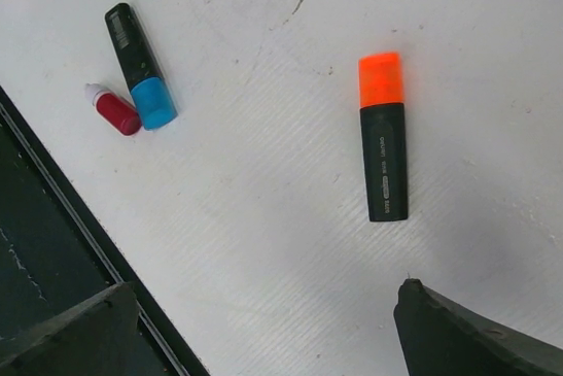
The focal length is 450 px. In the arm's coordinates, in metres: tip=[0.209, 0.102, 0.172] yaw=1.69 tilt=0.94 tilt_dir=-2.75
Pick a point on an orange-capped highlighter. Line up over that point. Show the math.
Orange-capped highlighter: pixel (382, 91)
Where the gripper would land: (351, 266)
Error right in the image ≈ 0.023 m
Error up in the image ≈ 0.111 m
Image right, in the arm's axes = (cos(yaw), sin(yaw)) = (cos(1.69), sin(1.69)) = (-0.119, 0.993)
Image up, in the arm's axes = (-sin(yaw), cos(yaw)) = (-0.993, -0.119)
Move = error right × image right + error up × image up = 0.023 × (-0.119, 0.993) + 0.111 × (-0.993, -0.119) = (-0.113, 0.010) m
Goal = tip + move = (0.209, 0.102) + (-0.113, 0.010) = (0.096, 0.112) m
Length of the move = √((-0.113)² + 0.010²) = 0.113 m
Lined up before the move (within 0.02 m)? 0.113 ≥ 0.02, so no
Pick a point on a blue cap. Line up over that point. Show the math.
Blue cap: pixel (151, 98)
Where the gripper would land: (351, 266)
Error right in the image ≈ -0.147 m
Error up in the image ≈ 0.126 m
Image right, in the arm's axes = (cos(yaw), sin(yaw)) = (cos(1.69), sin(1.69)) = (-0.119, 0.993)
Image up, in the arm's axes = (-sin(yaw), cos(yaw)) = (-0.993, -0.119)
Move = error right × image right + error up × image up = -0.147 × (-0.119, 0.993) + 0.126 × (-0.993, -0.119) = (-0.108, -0.161) m
Goal = tip + move = (0.209, 0.102) + (-0.108, -0.161) = (0.101, -0.059) m
Length of the move = √((-0.108)² + (-0.161)²) = 0.194 m
Lined up before the move (within 0.02 m)? 0.194 ≥ 0.02, so no
